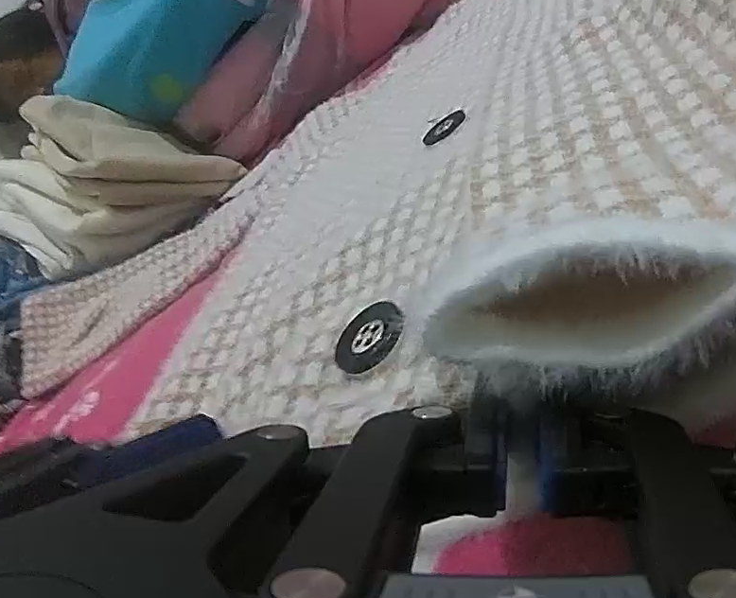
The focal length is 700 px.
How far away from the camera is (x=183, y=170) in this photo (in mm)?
829

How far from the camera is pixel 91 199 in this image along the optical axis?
764mm

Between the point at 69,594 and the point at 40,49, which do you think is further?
the point at 40,49

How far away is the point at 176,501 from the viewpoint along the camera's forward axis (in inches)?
3.19

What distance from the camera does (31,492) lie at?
21.9 cm

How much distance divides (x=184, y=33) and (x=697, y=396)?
82.7 centimetres

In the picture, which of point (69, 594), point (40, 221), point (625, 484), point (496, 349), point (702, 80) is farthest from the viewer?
point (40, 221)

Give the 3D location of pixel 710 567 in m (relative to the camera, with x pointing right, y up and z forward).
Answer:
(0.031, -0.026, 0.057)

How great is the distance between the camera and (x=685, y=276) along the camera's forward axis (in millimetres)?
96

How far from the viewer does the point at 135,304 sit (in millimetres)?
625

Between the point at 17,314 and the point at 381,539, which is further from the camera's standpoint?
the point at 17,314

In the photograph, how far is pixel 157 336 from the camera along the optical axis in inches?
21.08

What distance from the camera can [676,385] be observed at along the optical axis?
103mm

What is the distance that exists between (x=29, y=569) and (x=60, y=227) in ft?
2.531

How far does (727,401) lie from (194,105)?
2.900 feet

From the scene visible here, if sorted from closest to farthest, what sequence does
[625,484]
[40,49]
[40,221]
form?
[625,484] < [40,221] < [40,49]

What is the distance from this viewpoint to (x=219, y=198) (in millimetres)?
845

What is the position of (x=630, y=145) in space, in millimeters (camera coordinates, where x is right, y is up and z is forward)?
(69, 40, 174)

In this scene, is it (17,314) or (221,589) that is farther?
(17,314)

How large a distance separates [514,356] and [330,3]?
74.9 cm

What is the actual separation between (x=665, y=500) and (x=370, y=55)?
81.5 centimetres

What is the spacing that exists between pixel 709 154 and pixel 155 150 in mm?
789

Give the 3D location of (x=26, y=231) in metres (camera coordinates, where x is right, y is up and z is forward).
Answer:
(-0.424, 0.069, 0.791)
